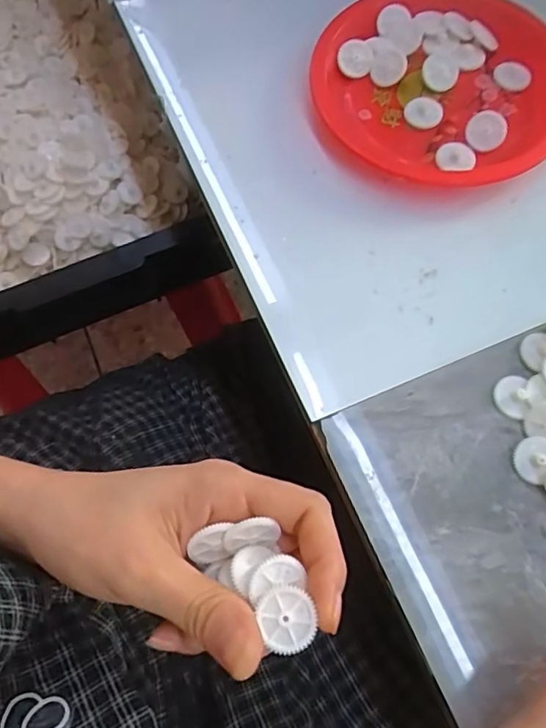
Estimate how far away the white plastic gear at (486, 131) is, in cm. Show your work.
Endpoints: (464, 131), (507, 131)
Physical size ≈ 2.5 cm
Apparent size = 507 - 464 = 43 px
Focal length ≈ 570 px
Distance from the camera = focal length × physical size / apparent size = 570 × 2.5 / 43 = 33.1 cm
